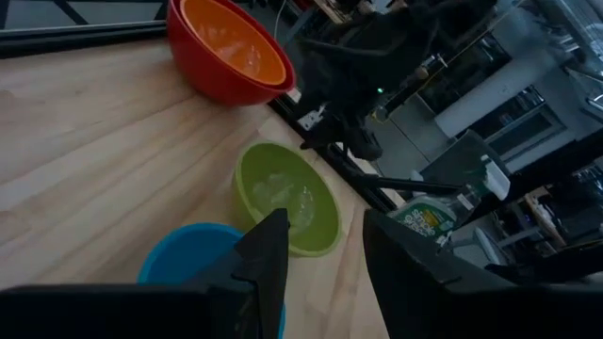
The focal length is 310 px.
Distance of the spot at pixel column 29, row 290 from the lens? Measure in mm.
35 mm
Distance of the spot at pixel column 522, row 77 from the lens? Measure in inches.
182.9 in
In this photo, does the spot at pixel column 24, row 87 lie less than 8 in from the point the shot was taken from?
no
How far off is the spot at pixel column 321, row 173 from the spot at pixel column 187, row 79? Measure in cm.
33.2 cm
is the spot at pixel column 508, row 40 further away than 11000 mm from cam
no
